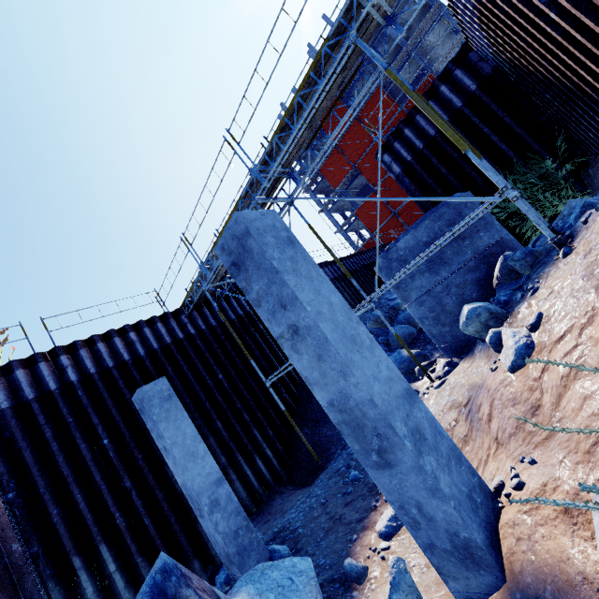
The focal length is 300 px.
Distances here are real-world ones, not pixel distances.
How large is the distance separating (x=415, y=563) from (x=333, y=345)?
3259mm

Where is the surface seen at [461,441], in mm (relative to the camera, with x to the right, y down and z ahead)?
(2590, 2262, 4777)

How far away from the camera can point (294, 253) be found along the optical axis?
3.23m

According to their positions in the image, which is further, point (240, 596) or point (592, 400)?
point (240, 596)

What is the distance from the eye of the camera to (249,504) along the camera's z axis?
9.50m

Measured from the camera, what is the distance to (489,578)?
7.89 feet

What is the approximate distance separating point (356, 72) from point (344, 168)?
34.4 m

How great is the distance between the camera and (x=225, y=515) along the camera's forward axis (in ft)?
19.1

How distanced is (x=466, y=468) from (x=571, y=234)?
13.6 ft

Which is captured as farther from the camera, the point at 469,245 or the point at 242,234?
the point at 469,245

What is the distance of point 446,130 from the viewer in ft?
16.2

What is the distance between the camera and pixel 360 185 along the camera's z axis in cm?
4391

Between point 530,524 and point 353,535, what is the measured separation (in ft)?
12.0

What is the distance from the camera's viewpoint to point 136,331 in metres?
10.7

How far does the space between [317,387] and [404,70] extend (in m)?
43.2

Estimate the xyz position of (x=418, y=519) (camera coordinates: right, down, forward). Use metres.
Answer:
(1.07, 1.97, 2.68)

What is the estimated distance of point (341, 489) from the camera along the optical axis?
7.02 m

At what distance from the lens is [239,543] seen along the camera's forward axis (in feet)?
18.7

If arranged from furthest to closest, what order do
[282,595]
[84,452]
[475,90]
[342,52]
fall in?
1. [475,90]
2. [84,452]
3. [342,52]
4. [282,595]

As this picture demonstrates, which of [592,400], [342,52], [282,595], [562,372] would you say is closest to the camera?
[592,400]

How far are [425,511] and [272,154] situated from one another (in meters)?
7.85

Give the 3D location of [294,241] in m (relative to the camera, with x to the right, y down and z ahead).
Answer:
(-0.06, -0.64, 3.35)

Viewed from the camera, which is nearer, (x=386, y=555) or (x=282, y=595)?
(x=282, y=595)
